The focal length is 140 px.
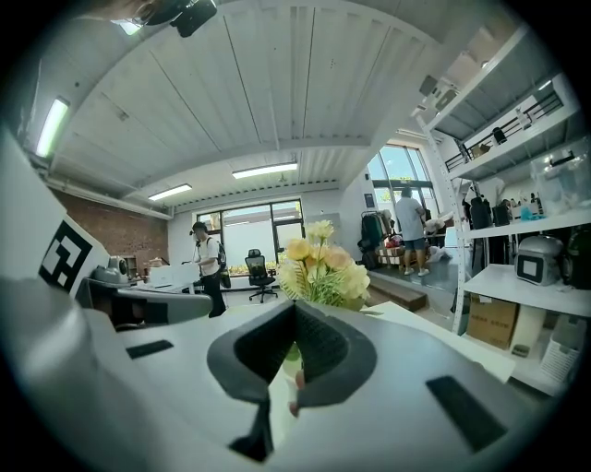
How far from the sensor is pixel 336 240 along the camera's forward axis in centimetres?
335.0

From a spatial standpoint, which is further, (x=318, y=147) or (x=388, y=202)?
(x=388, y=202)

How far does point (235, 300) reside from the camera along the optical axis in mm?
2988

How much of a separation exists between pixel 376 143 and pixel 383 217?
2051mm

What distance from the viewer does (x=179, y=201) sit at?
11.369ft

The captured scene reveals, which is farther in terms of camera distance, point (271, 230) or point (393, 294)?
point (271, 230)

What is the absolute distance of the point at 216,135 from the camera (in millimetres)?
1672

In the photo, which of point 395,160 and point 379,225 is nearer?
point 379,225

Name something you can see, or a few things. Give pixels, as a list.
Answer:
- flowers (319,268)

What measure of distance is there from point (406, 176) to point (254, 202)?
5404mm

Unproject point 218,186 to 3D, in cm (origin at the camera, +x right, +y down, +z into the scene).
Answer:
(-197.7, -122.3, 323.6)

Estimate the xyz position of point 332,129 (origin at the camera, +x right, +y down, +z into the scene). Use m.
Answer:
(0.609, -1.684, 1.895)

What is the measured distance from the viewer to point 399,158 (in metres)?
4.18

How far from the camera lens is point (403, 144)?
4223mm

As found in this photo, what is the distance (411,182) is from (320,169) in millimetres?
3766

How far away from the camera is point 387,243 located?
9.602 ft

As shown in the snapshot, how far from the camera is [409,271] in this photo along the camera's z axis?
1.98m

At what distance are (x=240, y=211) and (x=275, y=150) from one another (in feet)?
8.43
